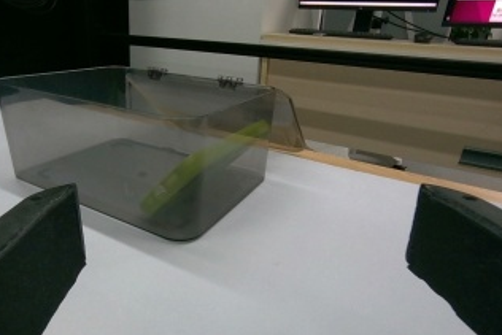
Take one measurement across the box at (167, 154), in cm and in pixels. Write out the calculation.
Physical size ≈ 25.2 cm
Opposite edges: (7, 136), (264, 166)
Apparent size = √((264 − 7)² + (166 − 136)²) = 259 px
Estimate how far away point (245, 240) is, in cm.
27.0
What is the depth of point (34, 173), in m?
0.33
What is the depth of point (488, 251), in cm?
7.0
